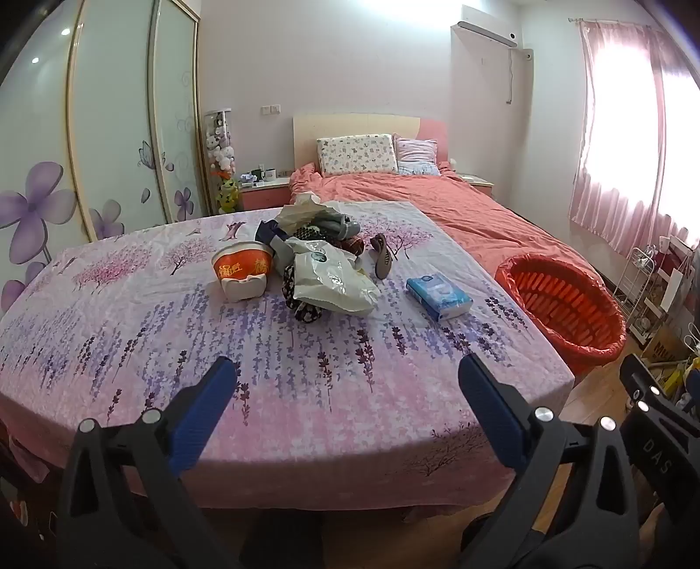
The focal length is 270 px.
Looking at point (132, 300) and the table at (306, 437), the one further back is point (132, 300).
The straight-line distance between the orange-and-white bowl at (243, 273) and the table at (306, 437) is 8.8 in.
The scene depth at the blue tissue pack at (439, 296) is 11.8 in.
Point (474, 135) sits 92.8 in from the camera.
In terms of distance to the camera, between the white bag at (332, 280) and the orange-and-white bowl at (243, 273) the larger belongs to the orange-and-white bowl.
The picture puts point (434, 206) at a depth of 59.4 in.
